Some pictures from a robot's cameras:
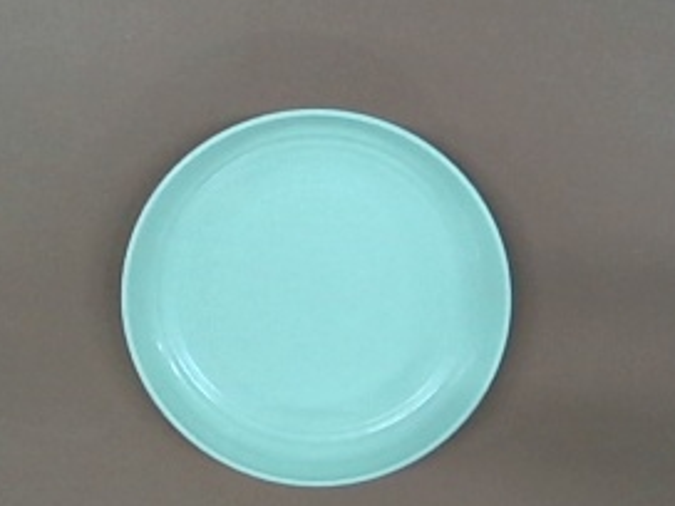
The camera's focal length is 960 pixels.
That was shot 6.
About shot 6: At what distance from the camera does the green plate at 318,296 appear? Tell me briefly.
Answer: It's roughly 0.512 m from the lens.
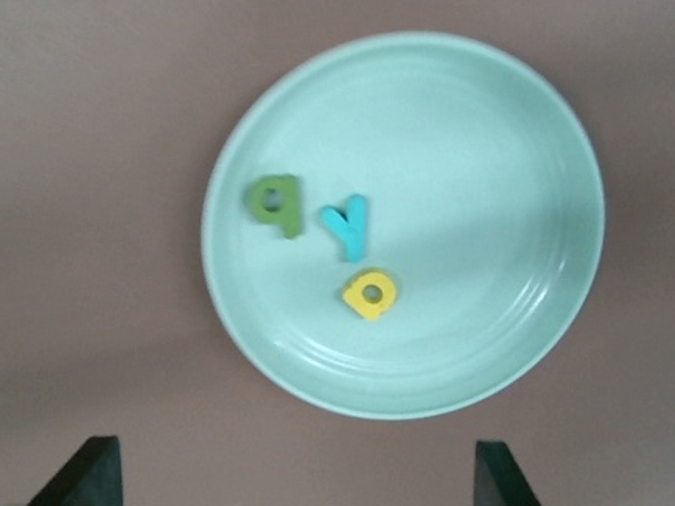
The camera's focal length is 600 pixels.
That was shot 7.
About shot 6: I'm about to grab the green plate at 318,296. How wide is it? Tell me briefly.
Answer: Just about 0.199 m.
